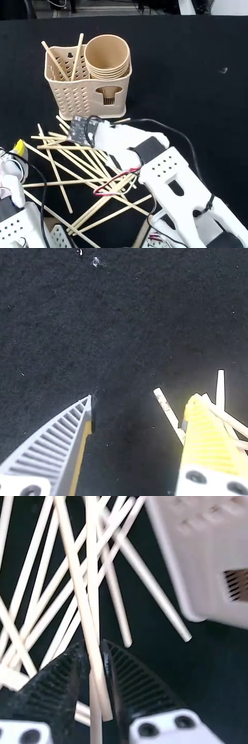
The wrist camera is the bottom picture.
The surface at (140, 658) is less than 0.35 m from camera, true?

yes

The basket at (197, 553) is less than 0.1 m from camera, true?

no

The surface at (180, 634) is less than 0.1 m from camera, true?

no

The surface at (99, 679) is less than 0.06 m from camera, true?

no

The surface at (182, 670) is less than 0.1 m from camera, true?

no

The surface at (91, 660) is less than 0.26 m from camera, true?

yes

